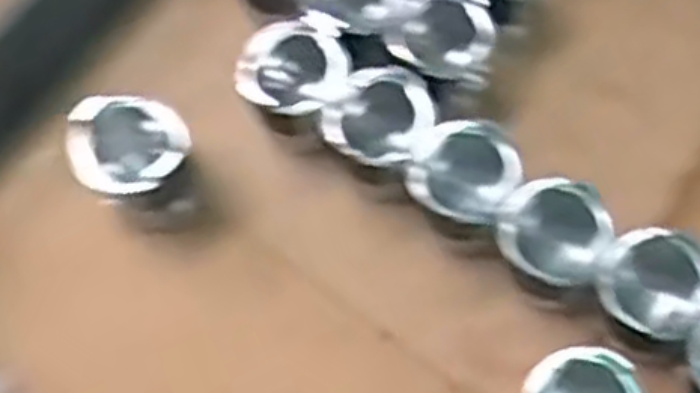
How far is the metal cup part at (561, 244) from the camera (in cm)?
79.8
